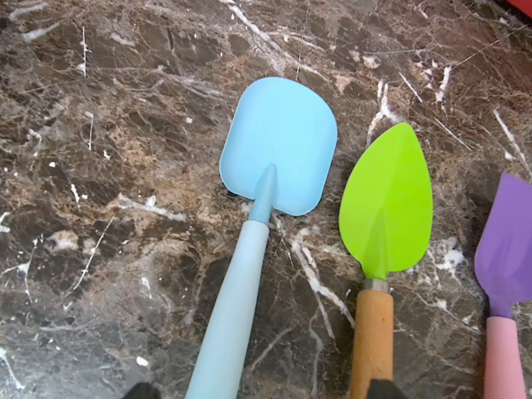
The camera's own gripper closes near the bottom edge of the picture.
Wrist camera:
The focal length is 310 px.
**Question:** With depth held fixed, what translation aligns the gripper with the blue shovel at pixel 279,149?
**Answer:** 0.009 m right / 0.033 m up

**Question:** What advance is still needed to bring the fingertips level with the wooden handle at pixel 374,318?
**Answer:** About 0.083 m

**Question:** How far off is the green shovel at pixel 387,198 from the hand's fingertips?
**Answer:** About 0.173 m

**Question:** how far is the wooden handle at pixel 374,318 off the gripper centerline, left or right?
**Answer:** 0.066 m right

**Question:** With 0.2 m more along my pointing direction, would I still be short of the blue shovel at pixel 279,149? (yes/no)
**Answer:** No

